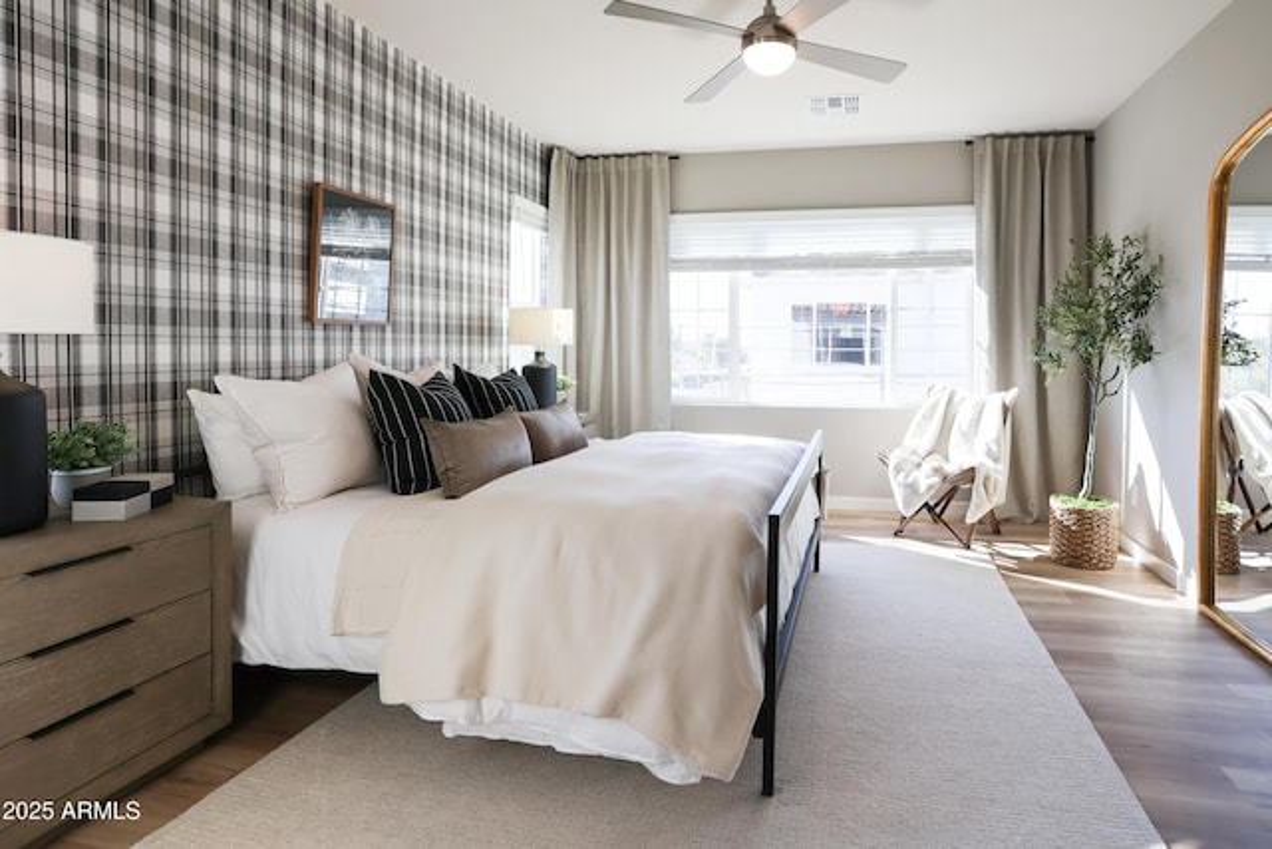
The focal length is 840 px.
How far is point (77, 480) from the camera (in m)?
2.160
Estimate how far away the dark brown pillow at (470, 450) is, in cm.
280.5
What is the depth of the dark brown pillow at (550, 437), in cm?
344.1
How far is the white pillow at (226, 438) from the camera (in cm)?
273.4
